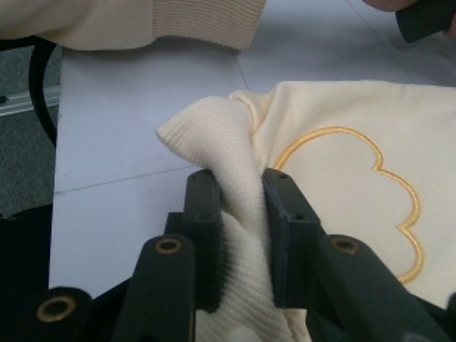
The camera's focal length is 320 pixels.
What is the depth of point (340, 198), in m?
0.113
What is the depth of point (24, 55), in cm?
120.8
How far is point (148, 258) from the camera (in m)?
0.064
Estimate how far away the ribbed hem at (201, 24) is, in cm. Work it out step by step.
True size ≈ 5.5 cm
Endpoints: (154, 24), (256, 24)
Size in the image = 256 - 154 = 102 px
Depth = focal length * true size / size in the image = 320 * 5.5 / 102 = 17.3 cm
